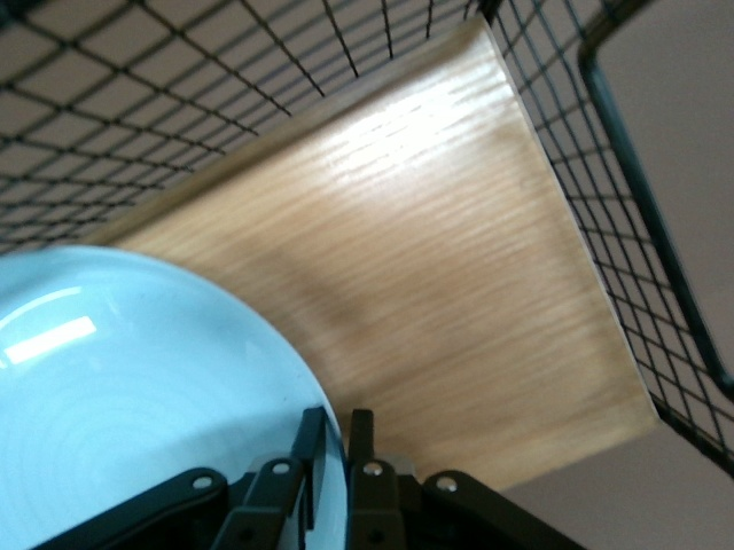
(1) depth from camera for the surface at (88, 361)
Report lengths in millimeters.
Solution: 151mm
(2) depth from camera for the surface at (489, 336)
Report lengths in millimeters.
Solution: 152mm
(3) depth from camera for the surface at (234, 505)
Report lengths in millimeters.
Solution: 110mm
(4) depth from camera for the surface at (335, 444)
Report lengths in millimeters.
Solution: 148mm
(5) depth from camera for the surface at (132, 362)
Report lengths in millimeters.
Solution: 150mm
